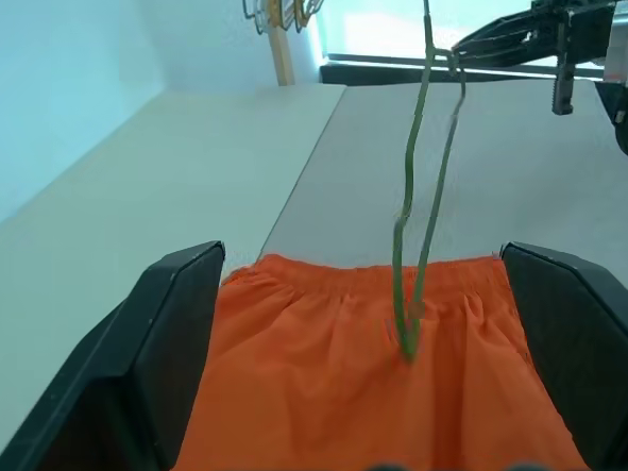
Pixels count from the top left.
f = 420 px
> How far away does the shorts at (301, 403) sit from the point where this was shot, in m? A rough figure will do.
0.28
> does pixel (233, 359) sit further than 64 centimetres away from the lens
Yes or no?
no
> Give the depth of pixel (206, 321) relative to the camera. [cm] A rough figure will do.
9
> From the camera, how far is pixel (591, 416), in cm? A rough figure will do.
7
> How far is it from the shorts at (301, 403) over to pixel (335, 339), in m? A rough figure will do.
0.05
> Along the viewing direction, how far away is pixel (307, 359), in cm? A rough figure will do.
31
